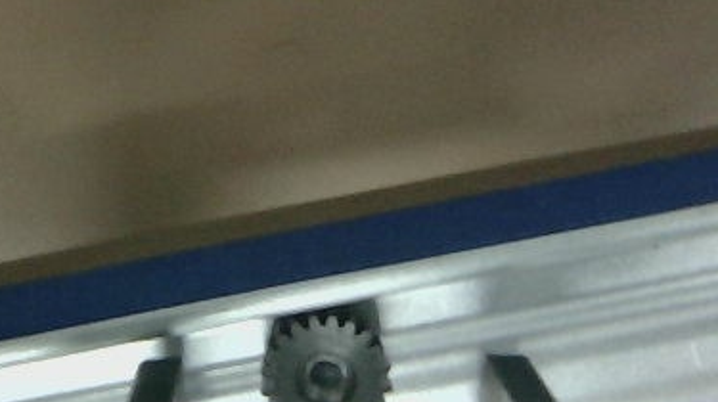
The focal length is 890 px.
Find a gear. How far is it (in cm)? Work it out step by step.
Location: (324, 364)
Edge pixels: (263, 380), (389, 380)
Span in pixels = 389 - 263 = 126 px
True span: about 2.0 cm
Depth = focal length * true span / span in pixels = 890 * 2.0 / 126 = 14.1 cm
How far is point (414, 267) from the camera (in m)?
0.14
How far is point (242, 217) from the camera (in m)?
0.16
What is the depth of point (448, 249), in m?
0.16
